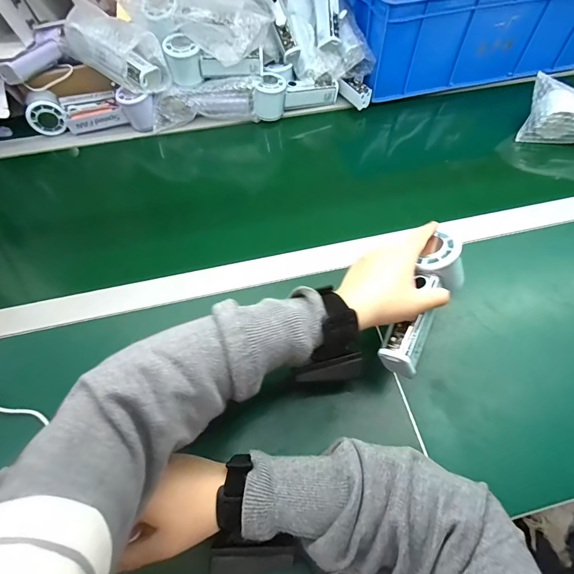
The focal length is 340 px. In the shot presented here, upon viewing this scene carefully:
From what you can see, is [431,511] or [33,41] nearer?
[431,511]

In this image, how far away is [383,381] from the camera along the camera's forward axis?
1.241 feet

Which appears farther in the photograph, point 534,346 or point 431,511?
point 534,346

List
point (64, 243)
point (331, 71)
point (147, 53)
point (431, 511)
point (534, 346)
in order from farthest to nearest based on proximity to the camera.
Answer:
1. point (64, 243)
2. point (331, 71)
3. point (147, 53)
4. point (534, 346)
5. point (431, 511)

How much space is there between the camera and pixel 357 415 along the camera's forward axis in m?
0.37

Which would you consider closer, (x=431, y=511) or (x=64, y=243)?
(x=431, y=511)

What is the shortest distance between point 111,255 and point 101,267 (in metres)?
0.05

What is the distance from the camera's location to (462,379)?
39.1 centimetres

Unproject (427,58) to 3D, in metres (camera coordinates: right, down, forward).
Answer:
(0.245, -0.397, 0.587)

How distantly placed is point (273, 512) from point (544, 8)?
83.3 centimetres

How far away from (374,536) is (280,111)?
24.15 inches

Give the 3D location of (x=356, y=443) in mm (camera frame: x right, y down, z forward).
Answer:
(64, 142, 314)

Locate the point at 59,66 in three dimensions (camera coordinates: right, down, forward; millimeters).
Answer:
(-388, -377, 587)

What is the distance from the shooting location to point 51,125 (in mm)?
600

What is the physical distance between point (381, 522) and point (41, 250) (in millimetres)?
726

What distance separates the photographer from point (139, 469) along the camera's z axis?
0.798 feet

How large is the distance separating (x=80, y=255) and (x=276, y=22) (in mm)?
566

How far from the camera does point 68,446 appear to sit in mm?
222

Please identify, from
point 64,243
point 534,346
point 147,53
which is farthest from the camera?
point 64,243

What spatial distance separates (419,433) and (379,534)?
0.12m

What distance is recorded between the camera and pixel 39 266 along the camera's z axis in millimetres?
679

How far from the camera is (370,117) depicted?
2.116ft

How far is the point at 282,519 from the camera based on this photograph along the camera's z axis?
10.77 inches
